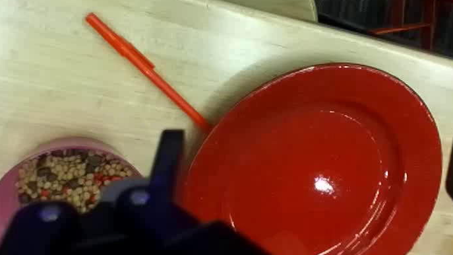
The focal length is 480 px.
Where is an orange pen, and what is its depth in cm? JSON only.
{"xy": [148, 69], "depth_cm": 37.8}
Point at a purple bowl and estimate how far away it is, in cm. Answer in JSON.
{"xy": [3, 202], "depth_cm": 36.2}
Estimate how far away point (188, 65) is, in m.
0.392
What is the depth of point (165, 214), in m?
0.108
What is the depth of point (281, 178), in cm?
44.5
